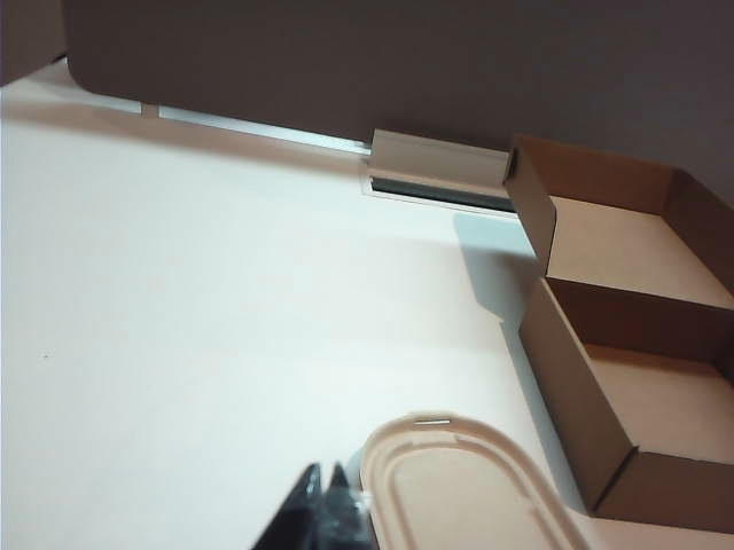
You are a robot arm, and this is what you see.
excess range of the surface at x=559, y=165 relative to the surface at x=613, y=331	12.8 cm
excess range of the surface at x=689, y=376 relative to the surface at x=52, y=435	17.9 cm
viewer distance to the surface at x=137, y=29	70.3 cm
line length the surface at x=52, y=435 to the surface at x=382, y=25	61.4 cm
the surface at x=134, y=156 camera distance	62.9 cm
